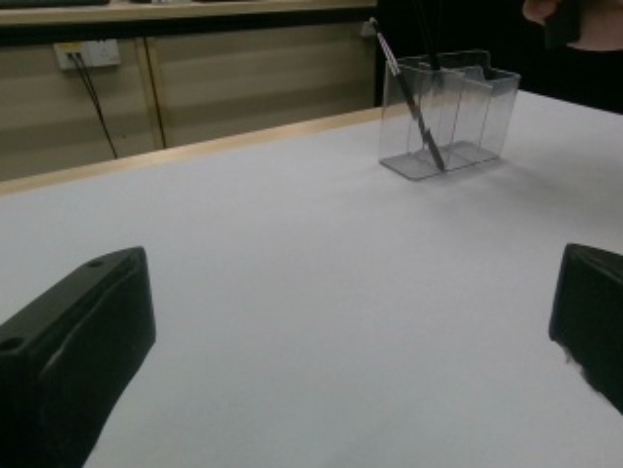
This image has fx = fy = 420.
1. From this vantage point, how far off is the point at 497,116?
0.414 m from the camera.
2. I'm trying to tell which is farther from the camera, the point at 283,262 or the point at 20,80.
The point at 20,80, I'd say.
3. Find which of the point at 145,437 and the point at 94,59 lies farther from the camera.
That's the point at 94,59.
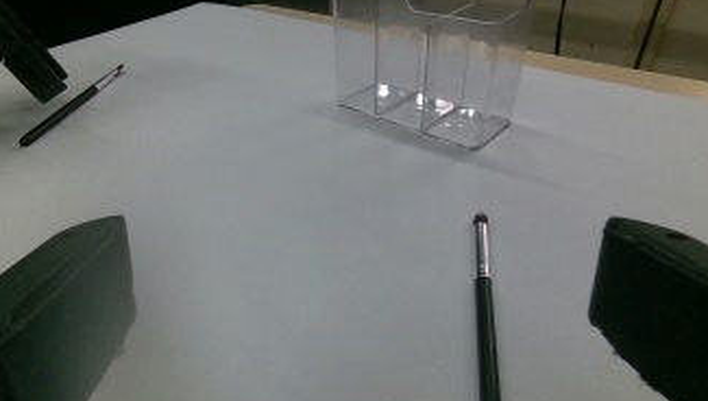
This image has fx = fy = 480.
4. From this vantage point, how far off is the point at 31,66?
0.334 m from the camera.
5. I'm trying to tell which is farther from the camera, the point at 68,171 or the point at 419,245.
The point at 68,171, I'd say.
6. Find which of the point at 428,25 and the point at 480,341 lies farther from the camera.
That's the point at 428,25.
